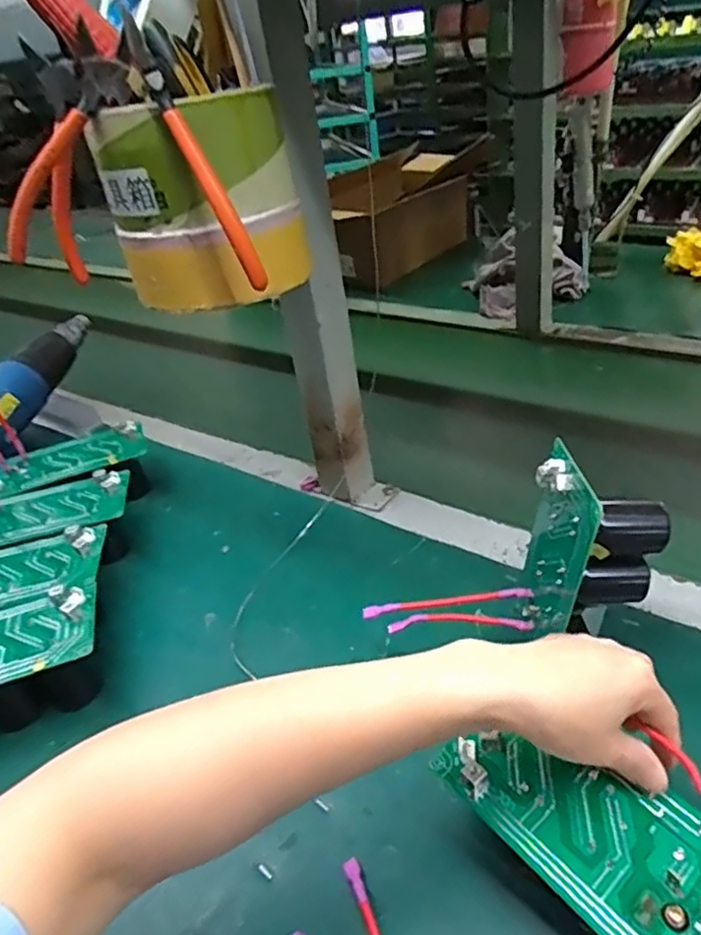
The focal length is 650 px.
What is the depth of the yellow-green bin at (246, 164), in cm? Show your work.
Endpoints: (180, 99), (233, 307)
Real size ≈ 14.0 cm
Apparent size = √((233 - 180)² + (307 - 99)²) = 215 px
Distance = focal length × real size / apparent size = 650 × 14.0 / 215 = 42.3 cm
